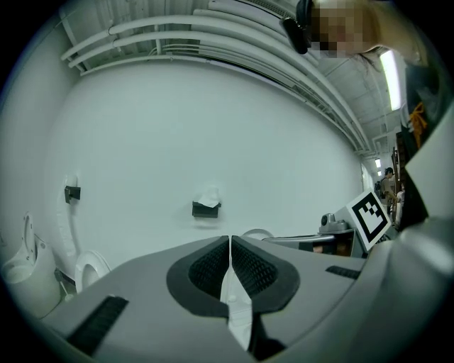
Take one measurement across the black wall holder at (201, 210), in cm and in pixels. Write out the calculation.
Actual span ≈ 16.8 cm
Opposite edges: (192, 209), (217, 210)
Span in pixels = √((217 − 192)² + (210 − 209)²) = 25 px
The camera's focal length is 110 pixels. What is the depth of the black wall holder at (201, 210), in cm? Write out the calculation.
Distance from the camera = focal length × actual span / span in pixels = 110 × 16.8 / 25 = 73.9 cm
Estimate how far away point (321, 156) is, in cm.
115.0
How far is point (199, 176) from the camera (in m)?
0.705
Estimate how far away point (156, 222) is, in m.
0.589
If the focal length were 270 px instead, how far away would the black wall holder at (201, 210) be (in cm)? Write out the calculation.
Distance from the camera = focal length × actual span / span in pixels = 270 × 16.8 / 25 = 181.4 cm
